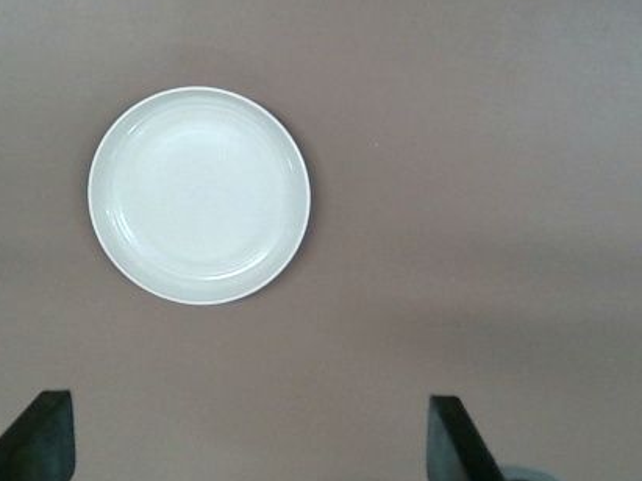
How wide must the gripper open to fit around the plate near column 200, row 178?
=> Roughly 19.9 centimeters.
